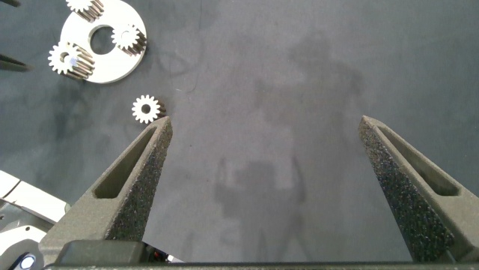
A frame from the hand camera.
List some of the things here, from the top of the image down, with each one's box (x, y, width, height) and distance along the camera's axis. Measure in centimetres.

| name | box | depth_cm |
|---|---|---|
| white ring plate | [61, 0, 86, 83] | 37.9 |
| white plastic gear | [112, 25, 35, 30] | 35.7 |
| white plastic gear | [48, 41, 46, 38] | 35.2 |
| white plastic gear | [132, 95, 28, 29] | 35.4 |

